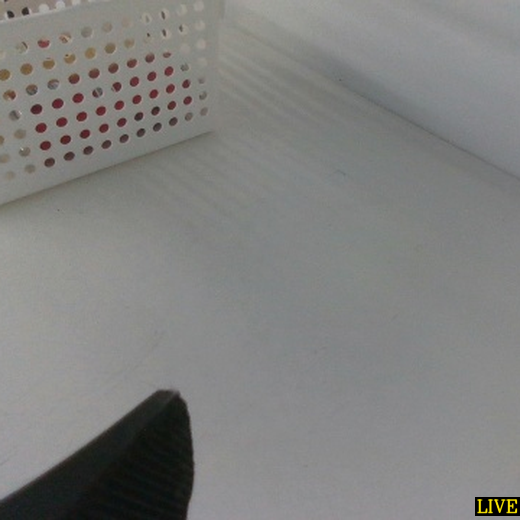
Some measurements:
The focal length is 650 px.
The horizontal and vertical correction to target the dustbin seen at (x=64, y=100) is 0.220 m left and 0.013 m up.
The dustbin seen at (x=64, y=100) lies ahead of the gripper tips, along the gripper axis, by 0.390 m.
